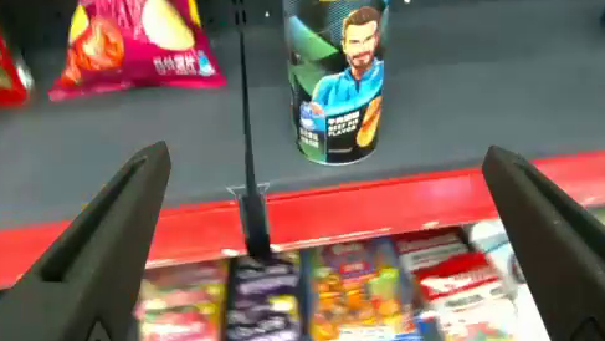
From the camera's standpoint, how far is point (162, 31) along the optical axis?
0.36m

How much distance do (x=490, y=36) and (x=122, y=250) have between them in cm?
45.9

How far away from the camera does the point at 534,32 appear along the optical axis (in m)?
0.45

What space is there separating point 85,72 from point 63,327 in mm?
364

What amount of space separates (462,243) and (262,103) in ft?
1.60

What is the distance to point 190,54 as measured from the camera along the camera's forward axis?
37.4 cm

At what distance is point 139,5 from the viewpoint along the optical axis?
1.156 ft

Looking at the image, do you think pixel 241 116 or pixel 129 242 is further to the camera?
pixel 241 116

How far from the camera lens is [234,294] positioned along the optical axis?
2.170 ft

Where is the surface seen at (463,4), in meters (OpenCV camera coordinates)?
(0.205, -0.211, 0.520)

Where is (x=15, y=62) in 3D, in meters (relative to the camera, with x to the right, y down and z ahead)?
(-0.285, -0.107, 0.398)

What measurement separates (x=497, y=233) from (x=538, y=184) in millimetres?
632

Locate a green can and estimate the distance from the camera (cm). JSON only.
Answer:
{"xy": [339, 57], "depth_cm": 23.7}

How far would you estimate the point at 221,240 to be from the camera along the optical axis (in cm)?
27.5

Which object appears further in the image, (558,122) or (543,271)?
(558,122)

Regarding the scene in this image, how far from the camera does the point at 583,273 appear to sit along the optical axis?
0.258 feet

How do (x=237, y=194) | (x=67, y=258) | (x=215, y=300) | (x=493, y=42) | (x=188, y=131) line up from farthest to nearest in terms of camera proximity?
(x=215, y=300), (x=493, y=42), (x=188, y=131), (x=237, y=194), (x=67, y=258)

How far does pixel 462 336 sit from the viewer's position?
587 mm
